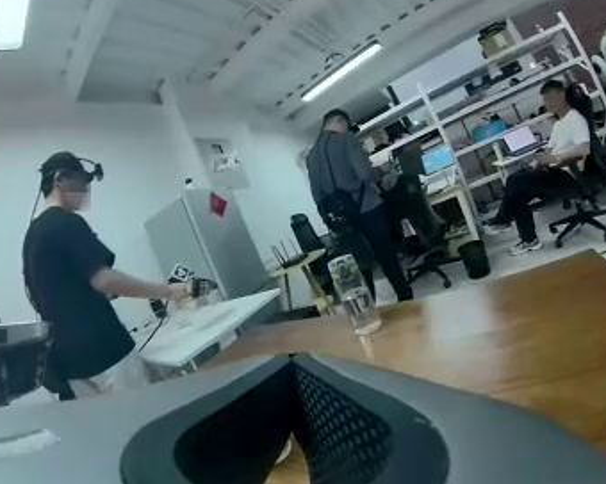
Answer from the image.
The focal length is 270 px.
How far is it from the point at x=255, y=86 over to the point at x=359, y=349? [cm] 355.4 cm.
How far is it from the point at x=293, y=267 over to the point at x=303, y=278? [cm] 74.7 cm.
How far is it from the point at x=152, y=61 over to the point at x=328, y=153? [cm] 188.3 cm.
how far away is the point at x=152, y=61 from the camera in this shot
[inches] 75.8 in.
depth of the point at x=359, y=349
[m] 0.527 m.
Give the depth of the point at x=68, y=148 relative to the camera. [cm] 155.9 cm.
